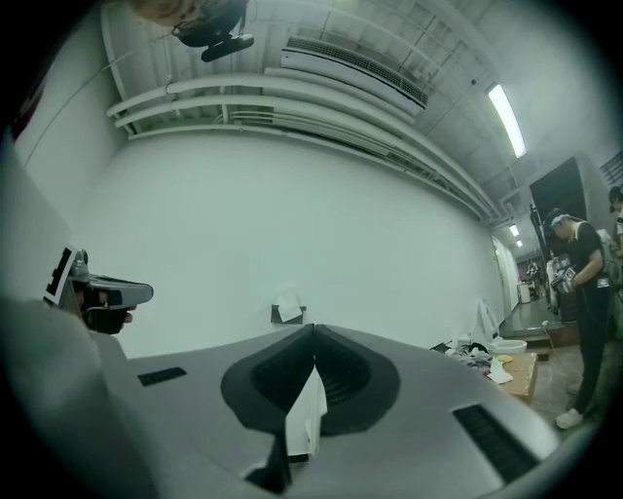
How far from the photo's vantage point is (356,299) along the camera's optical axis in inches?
35.68

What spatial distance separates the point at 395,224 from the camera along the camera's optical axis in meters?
1.217

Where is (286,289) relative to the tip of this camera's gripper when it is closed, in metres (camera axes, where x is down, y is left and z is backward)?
(0.175, 0.146, -0.706)

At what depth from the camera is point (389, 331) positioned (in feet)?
2.940

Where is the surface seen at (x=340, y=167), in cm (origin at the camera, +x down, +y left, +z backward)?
(-77.4, -24.9, -126.1)

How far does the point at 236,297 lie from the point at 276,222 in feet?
1.688

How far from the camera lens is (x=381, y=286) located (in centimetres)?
98.4

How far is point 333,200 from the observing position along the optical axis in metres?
1.104

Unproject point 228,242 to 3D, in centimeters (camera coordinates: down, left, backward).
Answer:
(-4.5, 51.0, -80.8)

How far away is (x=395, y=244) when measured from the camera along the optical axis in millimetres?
1144

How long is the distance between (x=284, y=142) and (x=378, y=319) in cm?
166.4

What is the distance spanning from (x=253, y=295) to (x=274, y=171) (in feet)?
3.033

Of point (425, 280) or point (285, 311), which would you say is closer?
point (285, 311)

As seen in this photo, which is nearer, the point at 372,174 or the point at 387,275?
the point at 387,275

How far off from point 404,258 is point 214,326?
56.03 inches

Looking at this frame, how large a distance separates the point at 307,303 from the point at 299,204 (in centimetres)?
66.6

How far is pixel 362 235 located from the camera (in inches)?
42.17

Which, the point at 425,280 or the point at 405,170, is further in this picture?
the point at 405,170

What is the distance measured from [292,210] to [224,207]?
0.461 meters

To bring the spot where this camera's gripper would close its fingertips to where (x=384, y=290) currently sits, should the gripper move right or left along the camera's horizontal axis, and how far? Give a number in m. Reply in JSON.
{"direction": "right", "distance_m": 0.514}

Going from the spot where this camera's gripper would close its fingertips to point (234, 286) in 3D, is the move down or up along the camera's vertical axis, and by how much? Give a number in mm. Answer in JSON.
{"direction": "down", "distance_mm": 148}

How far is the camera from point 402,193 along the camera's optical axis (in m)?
1.408

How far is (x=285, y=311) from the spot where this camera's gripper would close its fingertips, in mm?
640

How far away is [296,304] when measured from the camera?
72.7cm

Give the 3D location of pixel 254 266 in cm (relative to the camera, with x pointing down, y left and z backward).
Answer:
(9.6, 33.7, -80.4)

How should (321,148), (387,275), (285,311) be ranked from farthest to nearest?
1. (321,148)
2. (387,275)
3. (285,311)

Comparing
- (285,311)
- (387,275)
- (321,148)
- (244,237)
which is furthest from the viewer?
(321,148)
